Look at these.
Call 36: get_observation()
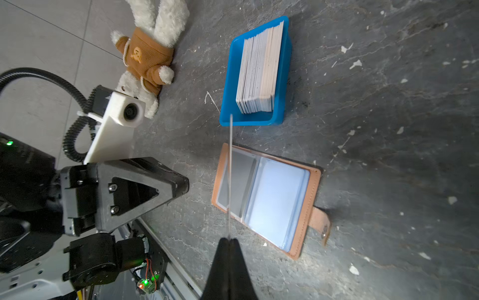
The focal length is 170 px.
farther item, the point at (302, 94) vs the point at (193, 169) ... The point at (193, 169).
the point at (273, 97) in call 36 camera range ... 201 mm.
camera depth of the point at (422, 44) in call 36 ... 157 mm.
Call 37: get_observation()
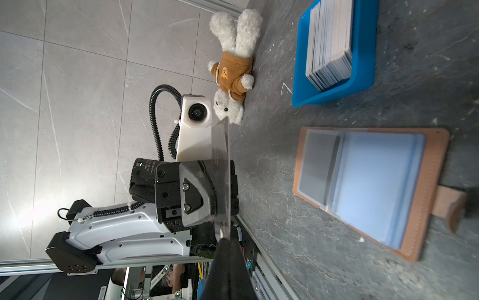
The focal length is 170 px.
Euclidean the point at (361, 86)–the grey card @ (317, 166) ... 103 mm.
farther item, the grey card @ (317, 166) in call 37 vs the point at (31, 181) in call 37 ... The point at (31, 181) in call 37.
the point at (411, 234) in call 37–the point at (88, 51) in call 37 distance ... 915 mm.
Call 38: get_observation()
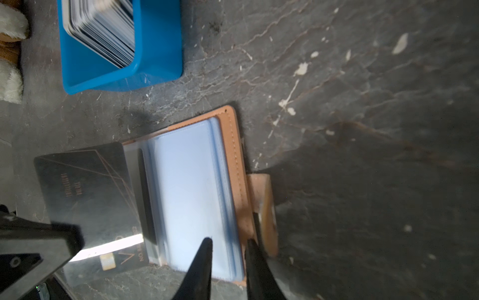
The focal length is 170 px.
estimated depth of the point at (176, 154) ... 121 mm.
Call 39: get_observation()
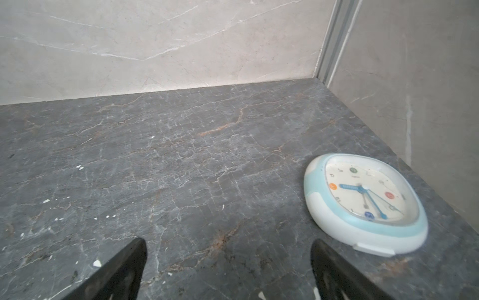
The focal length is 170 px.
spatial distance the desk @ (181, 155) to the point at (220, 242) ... 134 mm.
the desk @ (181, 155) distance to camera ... 259 mm.
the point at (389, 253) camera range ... 144 mm.
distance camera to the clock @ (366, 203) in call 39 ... 163 mm.
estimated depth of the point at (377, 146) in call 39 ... 256 mm.
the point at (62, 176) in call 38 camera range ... 113 mm.
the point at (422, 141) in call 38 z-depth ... 68 mm.
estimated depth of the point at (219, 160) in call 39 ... 250 mm.
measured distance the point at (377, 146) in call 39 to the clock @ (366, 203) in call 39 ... 142 mm.
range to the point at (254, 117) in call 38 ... 101 mm.
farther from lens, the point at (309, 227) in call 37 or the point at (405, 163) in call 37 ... The point at (309, 227) in call 37.
